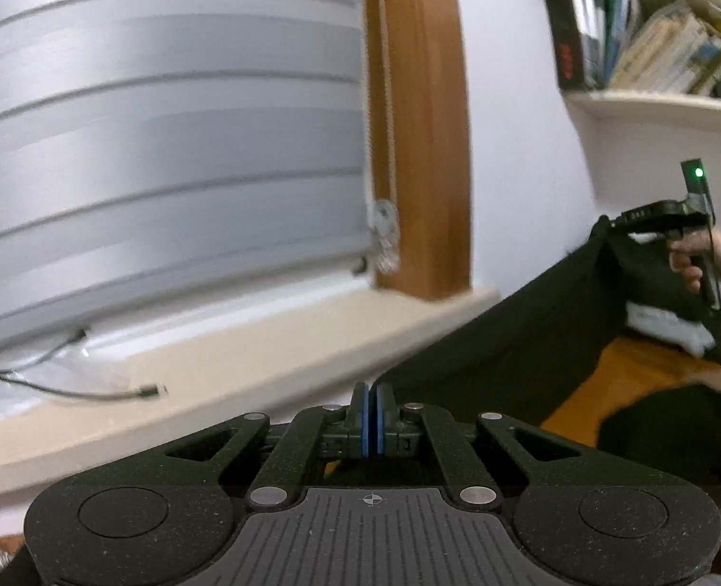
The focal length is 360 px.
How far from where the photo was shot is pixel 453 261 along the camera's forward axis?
0.438 m

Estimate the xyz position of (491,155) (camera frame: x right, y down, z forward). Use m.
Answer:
(0.192, -0.206, 0.479)

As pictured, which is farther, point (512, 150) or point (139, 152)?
point (512, 150)

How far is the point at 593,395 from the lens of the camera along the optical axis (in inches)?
15.64

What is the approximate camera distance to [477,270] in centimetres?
49.9

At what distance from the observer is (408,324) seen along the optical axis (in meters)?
0.382

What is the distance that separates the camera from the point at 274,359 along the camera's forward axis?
321 millimetres

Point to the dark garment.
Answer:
(523,355)

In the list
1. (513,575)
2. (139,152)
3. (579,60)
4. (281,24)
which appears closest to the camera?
(513,575)

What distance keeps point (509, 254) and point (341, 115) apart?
340 millimetres

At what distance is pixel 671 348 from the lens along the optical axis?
465mm

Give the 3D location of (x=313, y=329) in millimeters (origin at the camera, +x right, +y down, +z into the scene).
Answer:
(-51, 39, 380)

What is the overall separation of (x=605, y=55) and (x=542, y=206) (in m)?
0.366

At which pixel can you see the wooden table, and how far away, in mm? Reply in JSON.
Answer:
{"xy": [642, 364], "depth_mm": 441}

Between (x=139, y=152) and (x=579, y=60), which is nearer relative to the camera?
(x=139, y=152)

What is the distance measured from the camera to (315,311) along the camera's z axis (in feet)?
1.407

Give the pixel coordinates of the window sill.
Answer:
(251, 355)

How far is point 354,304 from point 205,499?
39.3 centimetres

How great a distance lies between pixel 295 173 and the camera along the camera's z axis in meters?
0.386

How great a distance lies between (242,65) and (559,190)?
24.13 inches
